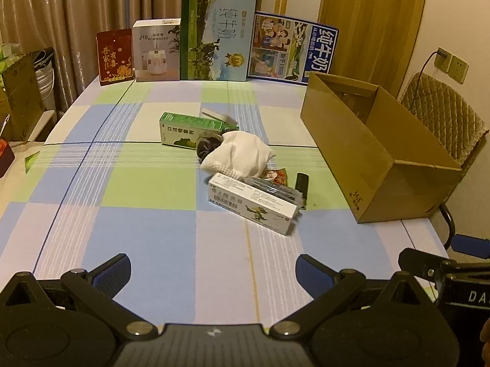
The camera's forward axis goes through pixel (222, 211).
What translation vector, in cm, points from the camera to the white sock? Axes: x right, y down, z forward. (4.0, -6.1, 38.0)
